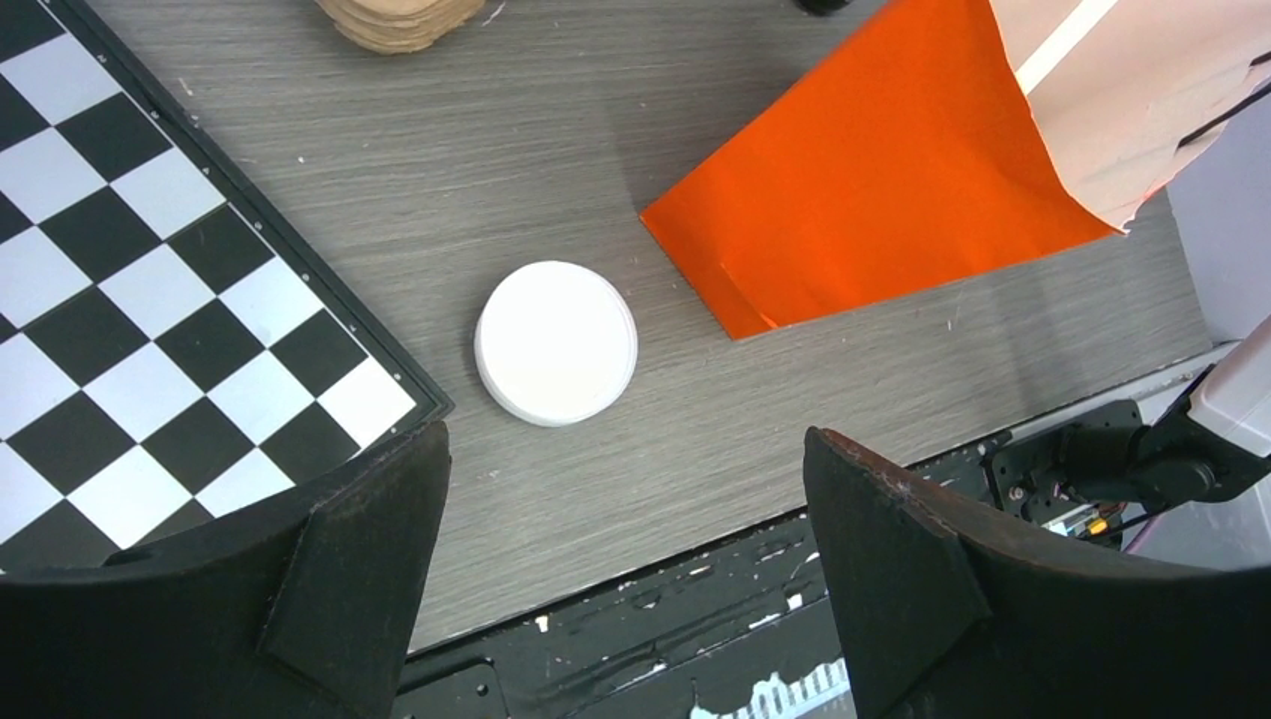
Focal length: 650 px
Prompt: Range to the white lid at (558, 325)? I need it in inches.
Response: The camera is 15 in from the white lid at (558, 325).

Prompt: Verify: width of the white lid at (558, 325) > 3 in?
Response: Yes.

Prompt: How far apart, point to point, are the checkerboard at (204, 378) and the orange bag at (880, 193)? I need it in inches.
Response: Estimated: 13 in.

